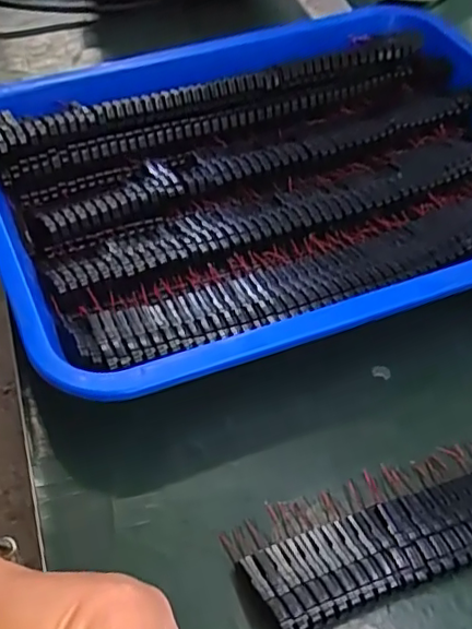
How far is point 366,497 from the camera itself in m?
0.303

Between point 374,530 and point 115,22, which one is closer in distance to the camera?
point 374,530

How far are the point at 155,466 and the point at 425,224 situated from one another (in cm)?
21.5

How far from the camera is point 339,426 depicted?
333 mm

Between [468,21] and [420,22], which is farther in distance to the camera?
[468,21]

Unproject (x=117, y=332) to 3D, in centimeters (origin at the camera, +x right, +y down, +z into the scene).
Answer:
(-6.1, 1.1, 32.4)

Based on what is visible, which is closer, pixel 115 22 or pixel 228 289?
pixel 228 289

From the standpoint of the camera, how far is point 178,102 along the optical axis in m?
0.434

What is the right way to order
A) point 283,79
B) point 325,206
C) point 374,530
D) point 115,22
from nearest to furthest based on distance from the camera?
1. point 374,530
2. point 325,206
3. point 283,79
4. point 115,22

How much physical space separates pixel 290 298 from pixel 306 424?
67 mm

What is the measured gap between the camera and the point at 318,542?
0.279 meters

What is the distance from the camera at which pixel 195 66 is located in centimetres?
49.1

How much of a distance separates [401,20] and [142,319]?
1.108 ft

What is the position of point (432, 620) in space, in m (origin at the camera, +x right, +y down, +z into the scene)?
(0.084, 0.133, 0.271)

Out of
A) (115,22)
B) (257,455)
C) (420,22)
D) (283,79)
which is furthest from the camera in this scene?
(115,22)

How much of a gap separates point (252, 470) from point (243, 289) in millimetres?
97

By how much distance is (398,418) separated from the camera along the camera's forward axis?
0.343m

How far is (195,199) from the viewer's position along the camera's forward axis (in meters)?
0.409

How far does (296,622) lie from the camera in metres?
0.252

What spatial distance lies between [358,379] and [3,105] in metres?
0.294

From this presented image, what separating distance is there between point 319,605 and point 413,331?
6.97 inches

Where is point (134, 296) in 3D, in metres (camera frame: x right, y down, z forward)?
(-0.057, -0.008, 0.357)

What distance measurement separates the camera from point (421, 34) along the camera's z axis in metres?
0.517
